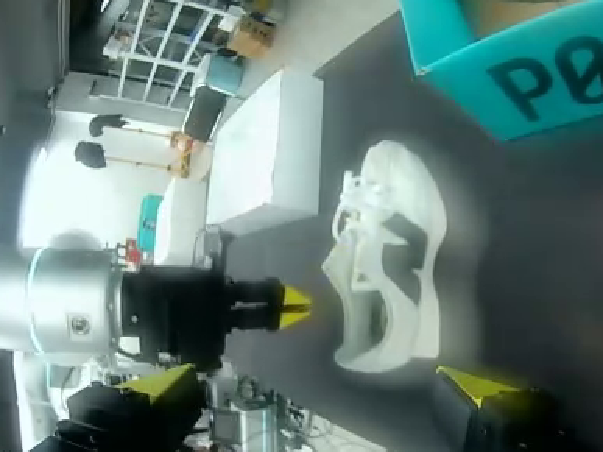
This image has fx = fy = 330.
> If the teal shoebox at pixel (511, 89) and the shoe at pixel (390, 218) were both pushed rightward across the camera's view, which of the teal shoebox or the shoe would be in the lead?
the teal shoebox
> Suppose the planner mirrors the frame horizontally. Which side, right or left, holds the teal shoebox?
left
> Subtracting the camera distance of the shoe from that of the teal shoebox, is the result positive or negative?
negative
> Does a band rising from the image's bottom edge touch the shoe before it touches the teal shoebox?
yes
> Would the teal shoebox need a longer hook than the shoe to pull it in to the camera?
no
